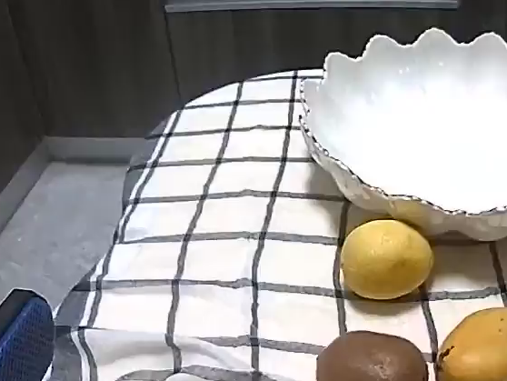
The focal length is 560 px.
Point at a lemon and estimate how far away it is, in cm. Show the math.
Position in the image: (386, 259)
Endpoints: (339, 260), (434, 260)
Apparent size = 434 - 339 = 95 px
True size ≈ 6.4 cm
Depth = focal length * true size / apparent size = 560 * 6.4 / 95 = 37.7 cm
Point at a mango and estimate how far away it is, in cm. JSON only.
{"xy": [477, 352], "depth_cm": 28.8}
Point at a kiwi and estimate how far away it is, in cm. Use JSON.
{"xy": [372, 377], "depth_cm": 27.0}
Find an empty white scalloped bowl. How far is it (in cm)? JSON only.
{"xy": [459, 136], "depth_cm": 52.7}
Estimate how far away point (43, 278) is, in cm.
104.4
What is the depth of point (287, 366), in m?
0.331
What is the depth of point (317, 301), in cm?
37.7
